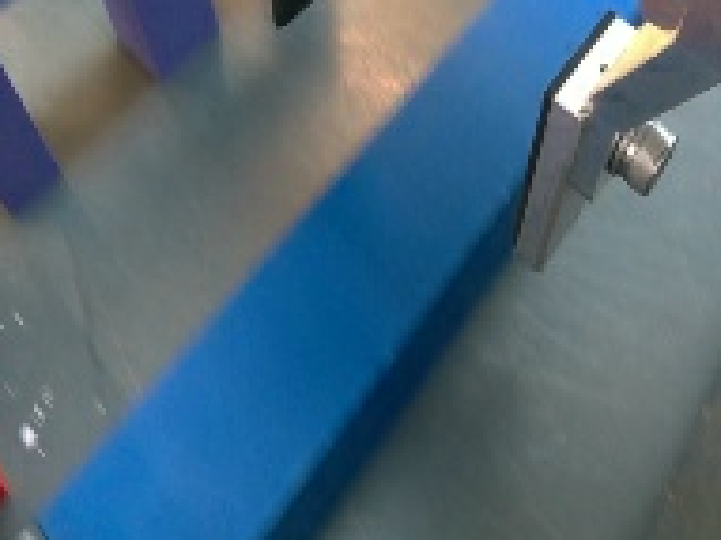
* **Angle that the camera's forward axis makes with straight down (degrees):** 30
